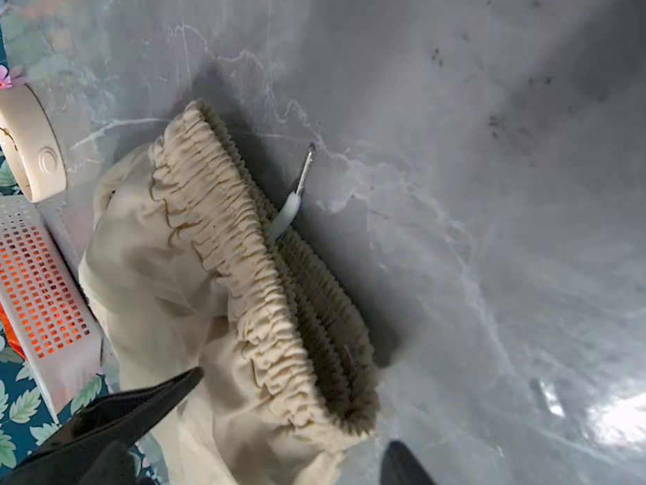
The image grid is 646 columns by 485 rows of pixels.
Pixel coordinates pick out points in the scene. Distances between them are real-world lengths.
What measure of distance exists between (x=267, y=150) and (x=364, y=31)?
7.1cm

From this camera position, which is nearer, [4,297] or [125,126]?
[125,126]

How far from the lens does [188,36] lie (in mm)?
204

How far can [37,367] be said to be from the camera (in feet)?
1.98

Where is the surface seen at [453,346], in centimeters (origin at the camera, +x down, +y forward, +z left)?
(3.1, 16.9, -4.2)

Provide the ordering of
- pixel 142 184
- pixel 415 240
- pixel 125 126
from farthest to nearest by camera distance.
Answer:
pixel 125 126, pixel 142 184, pixel 415 240

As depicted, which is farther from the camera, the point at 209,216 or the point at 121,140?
the point at 121,140

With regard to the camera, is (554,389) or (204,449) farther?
(204,449)

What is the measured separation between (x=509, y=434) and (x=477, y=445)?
0.056ft

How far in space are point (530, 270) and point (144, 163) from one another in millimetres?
172

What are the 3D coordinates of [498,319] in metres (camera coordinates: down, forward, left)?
(0.020, 0.151, -0.050)

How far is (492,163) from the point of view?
130 millimetres

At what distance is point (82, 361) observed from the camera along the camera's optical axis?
67.7cm

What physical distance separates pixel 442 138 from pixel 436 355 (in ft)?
0.25

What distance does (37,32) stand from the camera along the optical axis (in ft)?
1.19

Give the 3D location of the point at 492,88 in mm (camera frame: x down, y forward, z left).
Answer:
(-36, 121, -41)

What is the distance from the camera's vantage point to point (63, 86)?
1.213ft

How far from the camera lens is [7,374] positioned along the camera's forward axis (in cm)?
85.2

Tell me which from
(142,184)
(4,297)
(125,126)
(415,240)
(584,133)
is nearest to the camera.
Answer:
(584,133)

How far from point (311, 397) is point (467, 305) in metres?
0.06

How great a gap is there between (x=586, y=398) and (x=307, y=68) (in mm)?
122

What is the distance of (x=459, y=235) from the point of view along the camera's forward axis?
148 mm

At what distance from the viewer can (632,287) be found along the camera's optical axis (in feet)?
0.40
